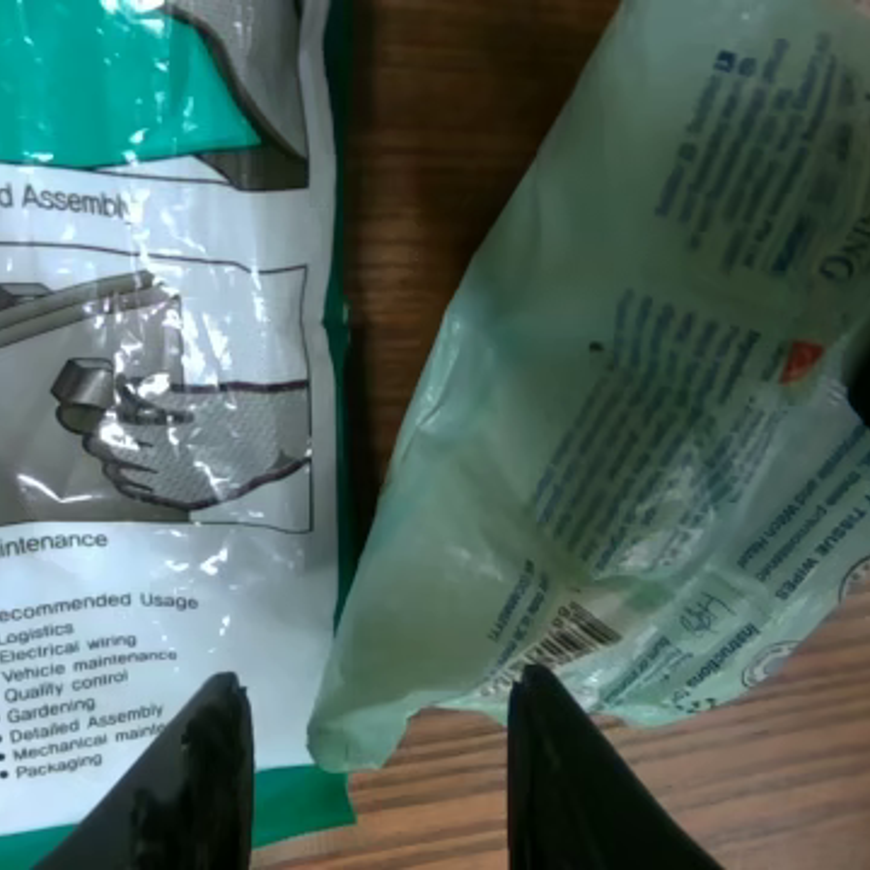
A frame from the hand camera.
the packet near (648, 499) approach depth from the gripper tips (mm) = 13
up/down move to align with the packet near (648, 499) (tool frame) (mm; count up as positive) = 22
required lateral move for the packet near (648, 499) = right
